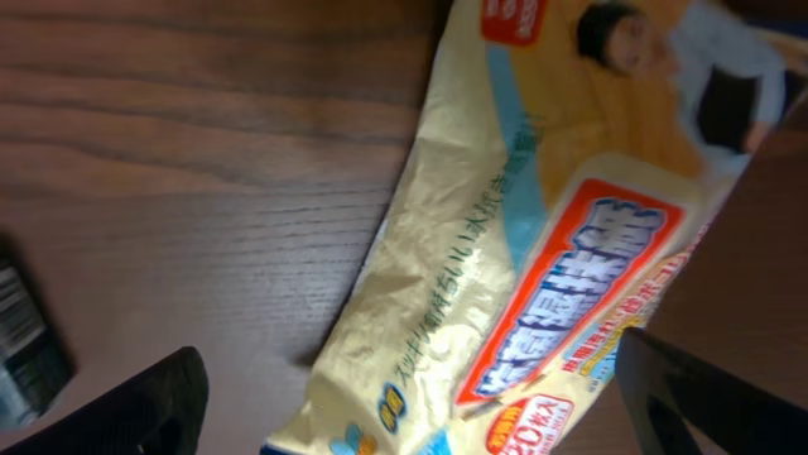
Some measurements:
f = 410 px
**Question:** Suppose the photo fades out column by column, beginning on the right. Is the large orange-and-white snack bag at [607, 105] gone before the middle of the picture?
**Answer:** yes

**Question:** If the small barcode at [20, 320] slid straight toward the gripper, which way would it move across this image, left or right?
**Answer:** right

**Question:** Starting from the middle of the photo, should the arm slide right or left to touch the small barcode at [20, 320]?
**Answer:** left

